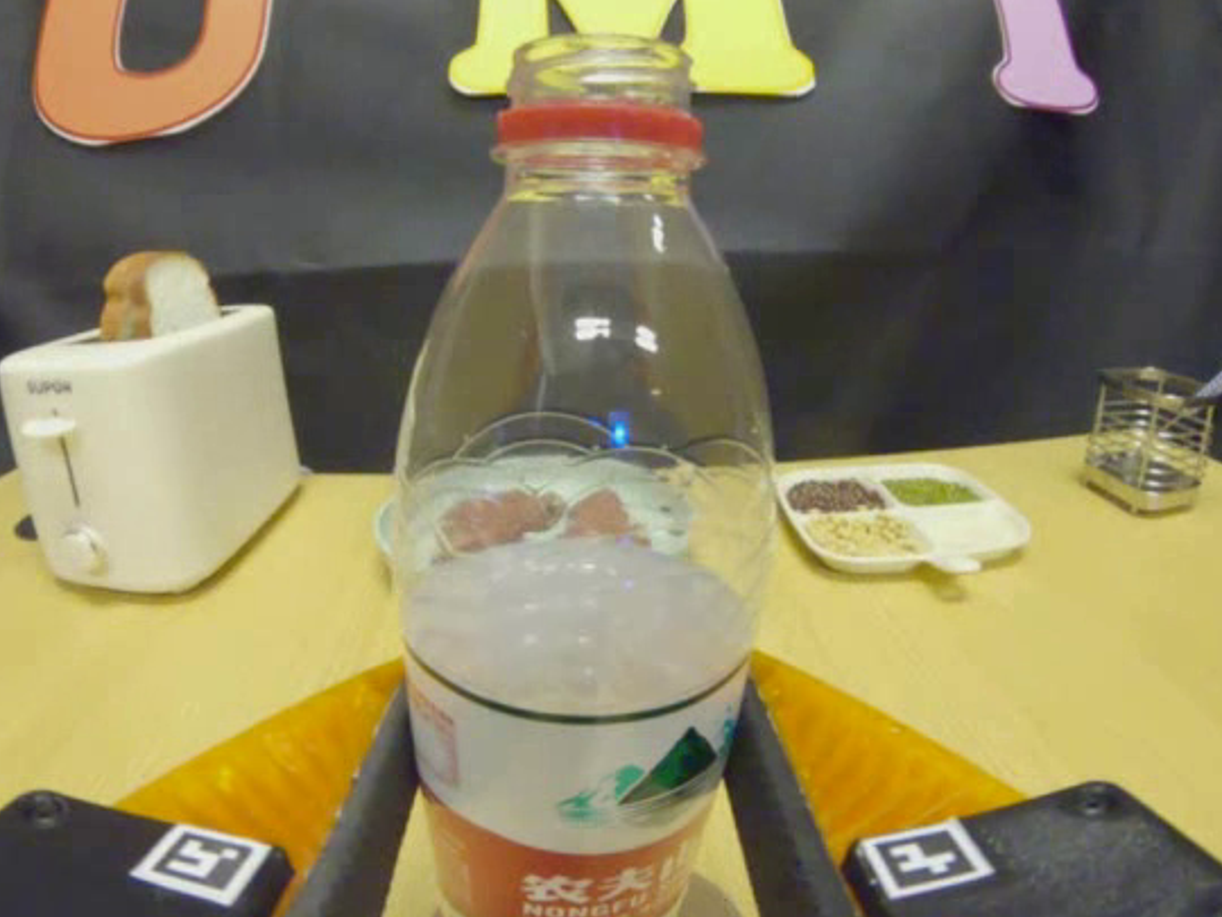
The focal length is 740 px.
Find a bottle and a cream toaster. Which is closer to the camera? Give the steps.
Bottle: pixel (589, 429), depth ≈ 9.7 cm
Cream toaster: pixel (145, 417), depth ≈ 35.0 cm
Compare the depths: 9.7 < 35.0
Closer: bottle
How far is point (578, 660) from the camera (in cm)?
9.6
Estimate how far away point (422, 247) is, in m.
0.61
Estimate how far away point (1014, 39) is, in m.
0.62
